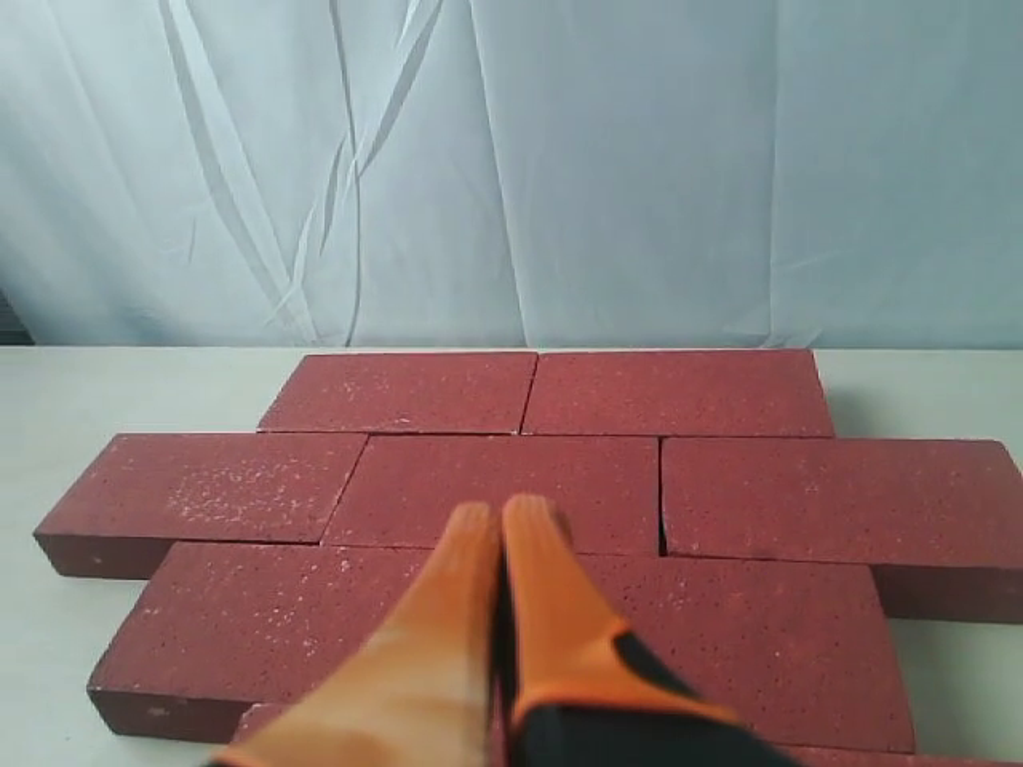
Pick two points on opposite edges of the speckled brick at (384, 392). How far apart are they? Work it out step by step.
Real size ≈ 23.1 cm
Opposite edges: (280, 392), (526, 392)
Size in pixels = 526 - 280 = 246 px
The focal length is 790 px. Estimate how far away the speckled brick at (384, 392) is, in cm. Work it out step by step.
Depth = focal length · real size / size in pixels = 790 · 23.1 / 246 = 74.2 cm
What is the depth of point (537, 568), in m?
0.09
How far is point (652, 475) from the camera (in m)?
0.57
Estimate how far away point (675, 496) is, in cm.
55.3
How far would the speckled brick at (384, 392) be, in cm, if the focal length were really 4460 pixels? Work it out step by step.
Depth = focal length · real size / size in pixels = 4460 · 23.1 / 246 = 418.8 cm
